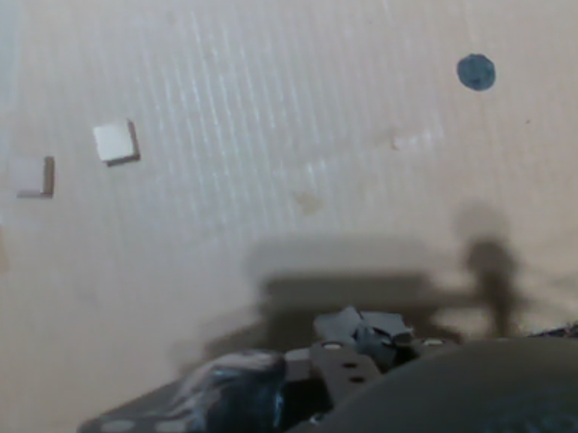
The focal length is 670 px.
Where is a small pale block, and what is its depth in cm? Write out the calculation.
Location: (117, 145)
Edge pixels: (112, 123), (120, 161)
Size in pixels = sqrt((120 - 112)^2 + (161 - 123)^2) = 39 px
Real size ≈ 2.0 cm
Depth = focal length * real size / size in pixels = 670 * 2.0 / 39 = 34.4 cm
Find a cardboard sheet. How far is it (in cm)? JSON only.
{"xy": [263, 29], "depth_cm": 36.4}
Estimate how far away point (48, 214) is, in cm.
35.3
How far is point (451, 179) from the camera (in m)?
0.365
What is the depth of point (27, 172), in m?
0.351
